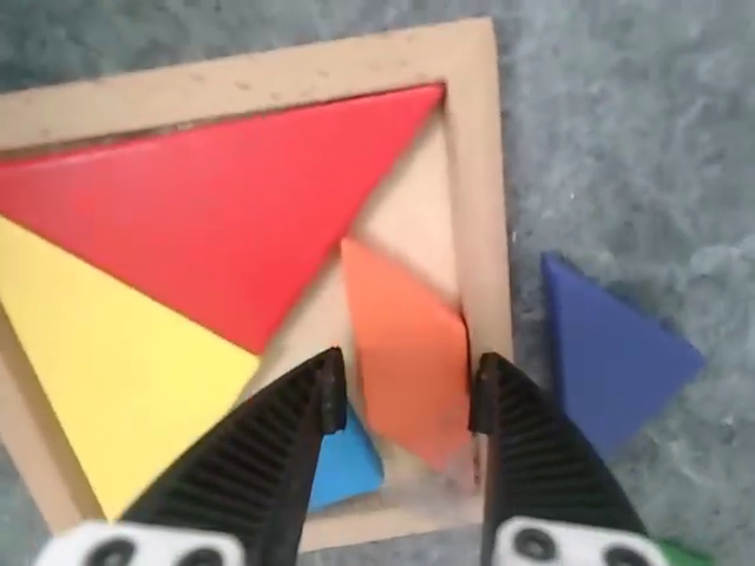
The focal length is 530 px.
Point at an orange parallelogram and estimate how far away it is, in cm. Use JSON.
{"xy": [407, 341], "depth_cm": 13.2}
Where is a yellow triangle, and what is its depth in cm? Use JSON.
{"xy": [118, 379], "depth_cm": 13.5}
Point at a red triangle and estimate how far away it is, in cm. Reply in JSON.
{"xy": [223, 224], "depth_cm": 11.9}
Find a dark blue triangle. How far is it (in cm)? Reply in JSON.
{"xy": [608, 354], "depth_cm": 13.1}
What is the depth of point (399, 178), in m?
0.121
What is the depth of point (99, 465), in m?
0.146
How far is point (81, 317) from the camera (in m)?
0.128
